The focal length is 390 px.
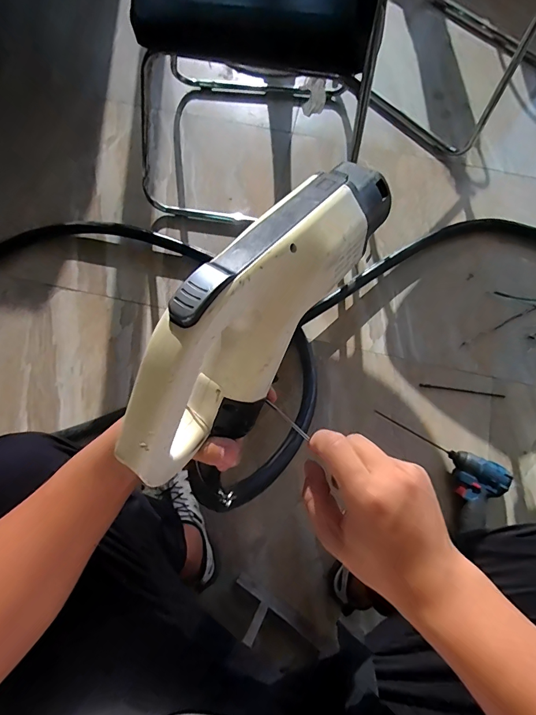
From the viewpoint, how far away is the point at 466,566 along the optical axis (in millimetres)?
253

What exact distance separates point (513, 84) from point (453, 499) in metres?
1.324

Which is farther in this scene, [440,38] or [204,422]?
[440,38]

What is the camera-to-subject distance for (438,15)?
4.531ft

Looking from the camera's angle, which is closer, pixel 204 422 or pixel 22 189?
pixel 204 422

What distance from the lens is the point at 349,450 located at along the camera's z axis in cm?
25.9

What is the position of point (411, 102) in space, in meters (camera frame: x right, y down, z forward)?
(0.429, -0.762, 1.171)

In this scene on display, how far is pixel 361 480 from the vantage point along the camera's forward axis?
248 millimetres

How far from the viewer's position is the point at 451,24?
4.434ft

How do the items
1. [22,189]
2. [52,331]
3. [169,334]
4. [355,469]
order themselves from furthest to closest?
[22,189] > [52,331] > [355,469] > [169,334]

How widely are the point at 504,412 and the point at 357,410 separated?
351 mm

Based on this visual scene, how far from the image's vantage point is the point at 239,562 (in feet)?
2.623

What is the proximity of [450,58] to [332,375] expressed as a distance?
1.183 m

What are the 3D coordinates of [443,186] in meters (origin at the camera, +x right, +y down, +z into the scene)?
(0.496, -0.481, 1.106)

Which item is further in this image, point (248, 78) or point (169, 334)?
point (248, 78)

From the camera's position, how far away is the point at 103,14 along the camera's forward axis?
124.3 centimetres

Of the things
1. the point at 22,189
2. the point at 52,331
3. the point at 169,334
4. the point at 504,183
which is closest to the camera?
the point at 169,334

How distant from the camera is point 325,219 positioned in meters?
0.270

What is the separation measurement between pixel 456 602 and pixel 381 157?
1147mm

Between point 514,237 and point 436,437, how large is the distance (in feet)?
1.945

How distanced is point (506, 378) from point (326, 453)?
85.5 centimetres

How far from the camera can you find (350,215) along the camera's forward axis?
0.282 metres

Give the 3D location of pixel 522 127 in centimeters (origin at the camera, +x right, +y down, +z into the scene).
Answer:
(78.8, -71.3, 121.4)
